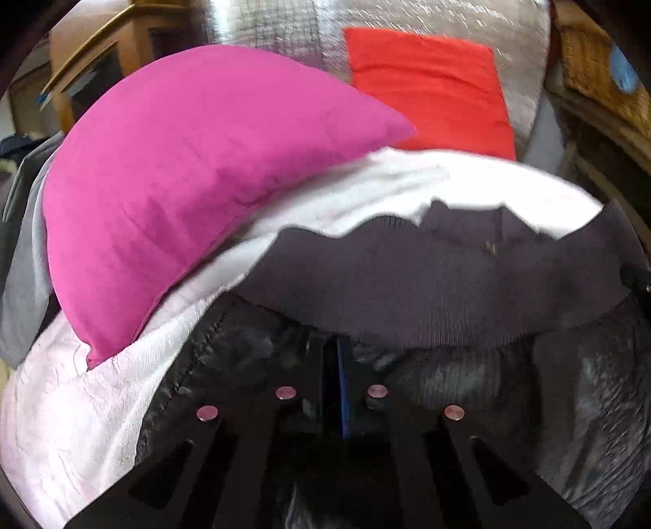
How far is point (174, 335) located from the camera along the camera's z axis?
0.559ft

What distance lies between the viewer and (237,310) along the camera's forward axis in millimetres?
155

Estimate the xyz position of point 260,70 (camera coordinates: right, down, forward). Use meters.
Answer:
(-0.062, -0.201, 0.171)

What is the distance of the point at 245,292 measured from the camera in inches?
6.62

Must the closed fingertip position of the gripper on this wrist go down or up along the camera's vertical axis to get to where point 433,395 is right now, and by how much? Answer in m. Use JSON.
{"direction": "down", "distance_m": 0.030}

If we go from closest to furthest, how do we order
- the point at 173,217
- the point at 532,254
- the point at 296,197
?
the point at 173,217
the point at 532,254
the point at 296,197

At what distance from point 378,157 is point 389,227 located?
17.5 cm

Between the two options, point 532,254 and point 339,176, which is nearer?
point 532,254

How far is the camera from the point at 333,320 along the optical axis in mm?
155

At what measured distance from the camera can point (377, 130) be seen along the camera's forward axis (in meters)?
0.19

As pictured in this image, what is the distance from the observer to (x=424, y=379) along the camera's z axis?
12.6 cm

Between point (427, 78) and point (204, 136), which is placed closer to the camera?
point (204, 136)

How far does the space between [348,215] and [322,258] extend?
3.48 inches

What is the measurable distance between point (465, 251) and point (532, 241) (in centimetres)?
9.4

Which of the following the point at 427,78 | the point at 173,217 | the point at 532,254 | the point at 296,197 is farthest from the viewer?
the point at 427,78

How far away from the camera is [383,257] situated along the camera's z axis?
0.17 m

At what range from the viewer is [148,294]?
160 mm

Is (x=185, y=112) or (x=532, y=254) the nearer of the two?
(x=185, y=112)

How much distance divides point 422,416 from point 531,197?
395 mm

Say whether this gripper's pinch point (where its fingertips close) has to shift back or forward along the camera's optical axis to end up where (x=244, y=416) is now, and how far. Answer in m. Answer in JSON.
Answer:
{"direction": "back", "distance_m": 0.067}

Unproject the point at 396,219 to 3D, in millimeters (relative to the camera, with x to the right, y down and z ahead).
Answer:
(58, -49, 196)

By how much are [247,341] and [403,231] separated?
0.457 ft

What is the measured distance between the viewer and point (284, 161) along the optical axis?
16.5cm

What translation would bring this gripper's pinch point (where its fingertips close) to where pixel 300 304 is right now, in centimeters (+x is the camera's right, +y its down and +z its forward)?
(-1.6, -1.8, 3.0)

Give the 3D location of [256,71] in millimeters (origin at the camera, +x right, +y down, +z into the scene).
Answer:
(-66, -199, 170)

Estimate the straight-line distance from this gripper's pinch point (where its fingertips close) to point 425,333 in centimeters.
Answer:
6.2
